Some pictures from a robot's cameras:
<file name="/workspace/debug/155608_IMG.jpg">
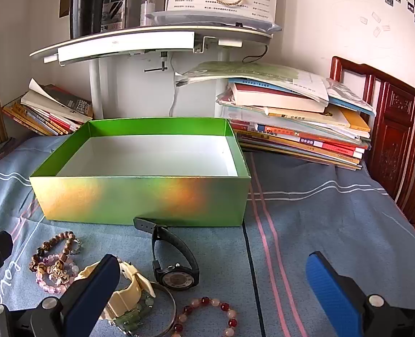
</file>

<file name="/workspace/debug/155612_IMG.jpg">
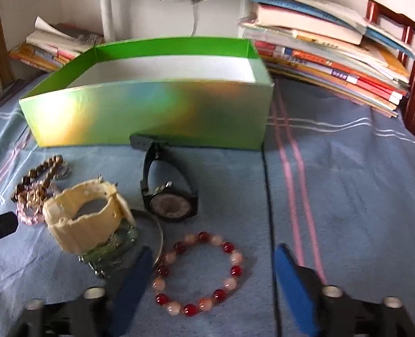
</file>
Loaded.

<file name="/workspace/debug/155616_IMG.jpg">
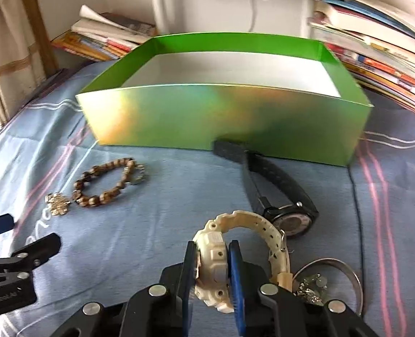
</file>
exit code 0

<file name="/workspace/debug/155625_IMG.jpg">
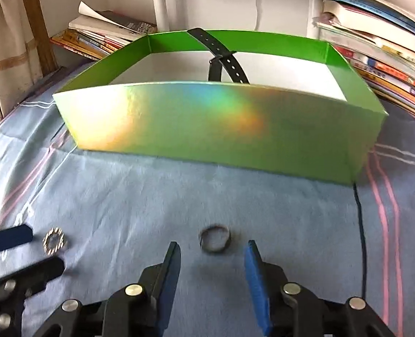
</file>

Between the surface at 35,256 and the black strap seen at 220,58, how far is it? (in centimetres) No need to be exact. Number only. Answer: 22
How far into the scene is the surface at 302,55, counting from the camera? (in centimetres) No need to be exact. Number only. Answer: 26
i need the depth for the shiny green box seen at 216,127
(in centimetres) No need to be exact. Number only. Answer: 15
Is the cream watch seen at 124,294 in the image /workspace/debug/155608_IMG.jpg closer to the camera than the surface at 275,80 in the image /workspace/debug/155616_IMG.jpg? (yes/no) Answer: yes
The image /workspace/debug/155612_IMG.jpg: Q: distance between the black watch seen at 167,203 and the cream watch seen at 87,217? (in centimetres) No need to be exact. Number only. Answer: 6
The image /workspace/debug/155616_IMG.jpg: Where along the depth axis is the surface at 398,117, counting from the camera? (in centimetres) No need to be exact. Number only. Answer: 23
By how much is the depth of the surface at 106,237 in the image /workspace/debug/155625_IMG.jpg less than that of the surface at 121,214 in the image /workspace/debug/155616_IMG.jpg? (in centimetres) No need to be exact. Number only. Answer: 3
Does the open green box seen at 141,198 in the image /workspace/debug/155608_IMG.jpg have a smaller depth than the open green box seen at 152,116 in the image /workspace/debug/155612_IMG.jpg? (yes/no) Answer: no
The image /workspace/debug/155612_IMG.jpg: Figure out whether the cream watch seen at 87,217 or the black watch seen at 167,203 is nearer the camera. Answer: cream watch
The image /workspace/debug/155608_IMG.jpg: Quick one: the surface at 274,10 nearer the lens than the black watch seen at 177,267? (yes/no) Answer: no
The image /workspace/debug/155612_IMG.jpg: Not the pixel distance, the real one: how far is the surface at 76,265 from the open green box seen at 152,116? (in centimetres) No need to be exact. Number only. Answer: 14
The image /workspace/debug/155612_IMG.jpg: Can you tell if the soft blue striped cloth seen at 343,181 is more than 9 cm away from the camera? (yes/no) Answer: yes
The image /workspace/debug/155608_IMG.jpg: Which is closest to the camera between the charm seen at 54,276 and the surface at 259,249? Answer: charm seen at 54,276
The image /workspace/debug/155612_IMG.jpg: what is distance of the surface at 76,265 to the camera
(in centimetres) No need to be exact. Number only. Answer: 13
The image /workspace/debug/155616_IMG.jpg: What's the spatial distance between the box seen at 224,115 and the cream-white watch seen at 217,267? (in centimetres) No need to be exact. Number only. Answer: 12
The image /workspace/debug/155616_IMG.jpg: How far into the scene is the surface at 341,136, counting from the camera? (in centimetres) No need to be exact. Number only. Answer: 17
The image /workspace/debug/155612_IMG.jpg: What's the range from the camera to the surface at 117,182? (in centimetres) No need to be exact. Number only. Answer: 19
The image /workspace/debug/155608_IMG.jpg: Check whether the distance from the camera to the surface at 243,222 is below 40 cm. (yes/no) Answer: yes
